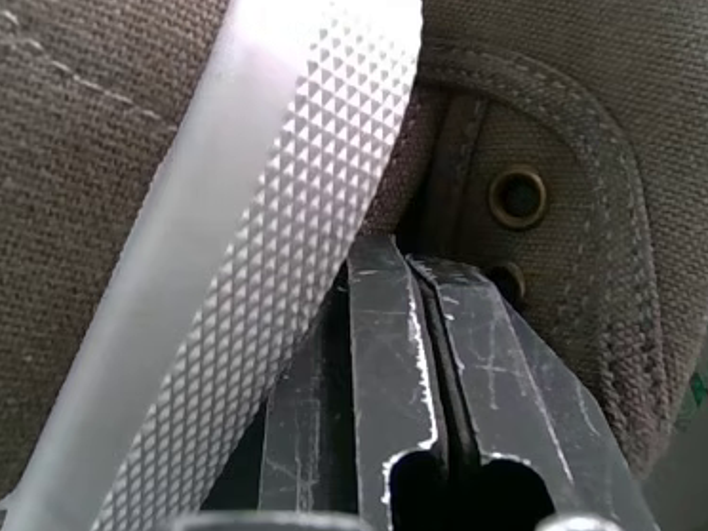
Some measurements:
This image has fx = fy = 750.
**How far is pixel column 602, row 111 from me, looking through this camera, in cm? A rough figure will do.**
It's roughly 9 centimetres from the lens.

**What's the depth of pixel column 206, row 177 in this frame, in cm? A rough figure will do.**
It's 6 centimetres away.

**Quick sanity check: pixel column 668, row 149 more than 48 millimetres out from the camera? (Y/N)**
Y

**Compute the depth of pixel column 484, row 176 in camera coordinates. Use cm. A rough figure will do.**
Estimated at 9 centimetres.

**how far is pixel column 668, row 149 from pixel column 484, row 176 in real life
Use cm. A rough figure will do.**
Roughly 2 centimetres.

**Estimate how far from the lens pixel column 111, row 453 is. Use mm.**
That's 65 millimetres.

